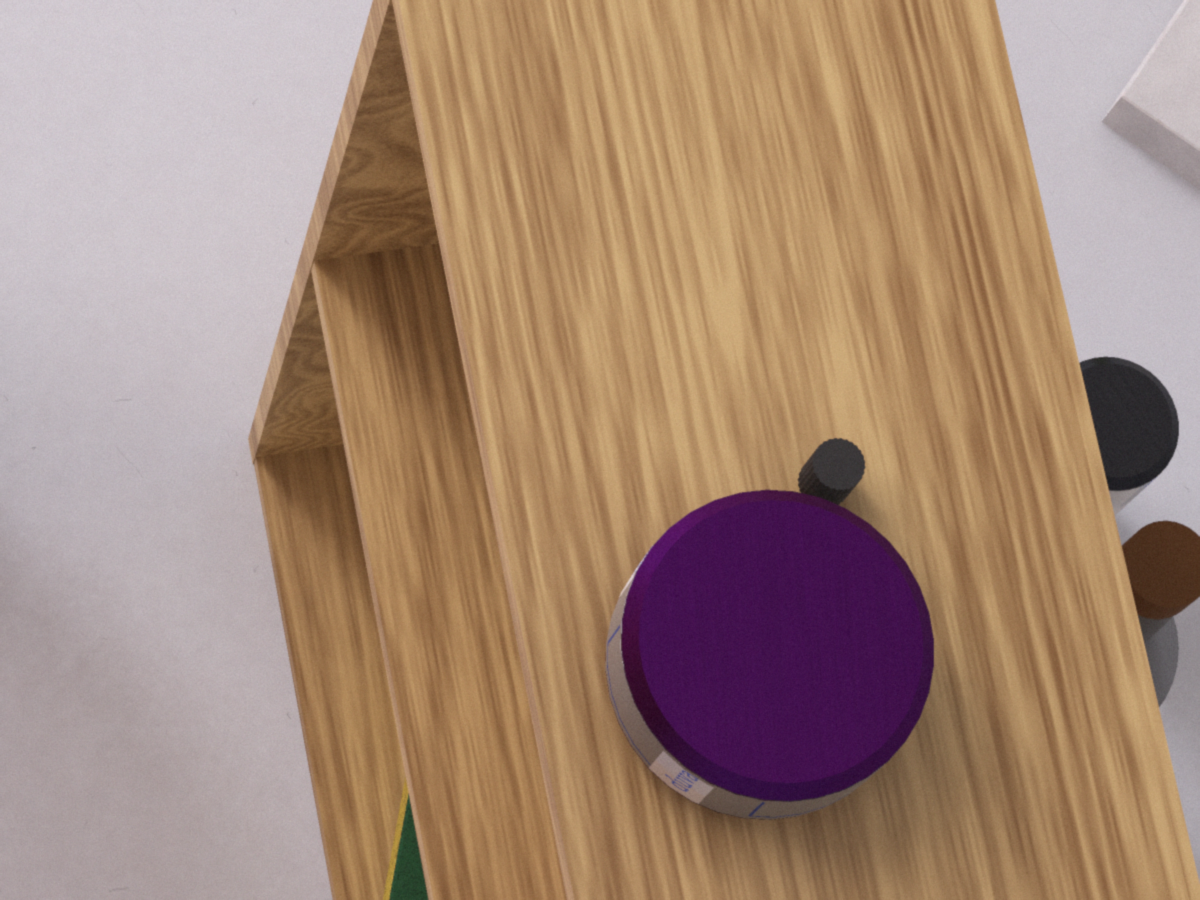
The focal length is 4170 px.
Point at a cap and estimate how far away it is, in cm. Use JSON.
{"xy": [832, 470], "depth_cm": 113.6}
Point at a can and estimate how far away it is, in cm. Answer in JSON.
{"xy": [769, 654], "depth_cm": 110.4}
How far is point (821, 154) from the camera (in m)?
1.182
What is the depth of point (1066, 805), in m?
1.142
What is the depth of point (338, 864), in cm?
161.4
